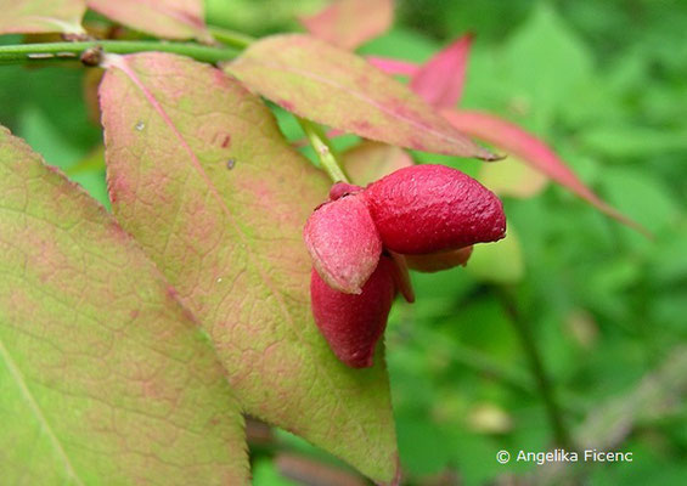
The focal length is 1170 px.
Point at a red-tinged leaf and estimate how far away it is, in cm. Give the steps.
Pixel: (238, 247)
Edge pixels: (136, 57), (381, 480)
Apparent span = √((381 - 136)² + (480 - 57)²) = 489 px
Physical span ≈ 3.6 cm
Distance = focal length · physical span / apparent span = 1170 · 3.6 / 489 = 8.6 cm
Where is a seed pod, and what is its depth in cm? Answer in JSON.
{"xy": [433, 210], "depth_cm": 8.0}
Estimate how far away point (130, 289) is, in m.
0.080
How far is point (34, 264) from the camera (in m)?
0.079
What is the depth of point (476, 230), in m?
0.080
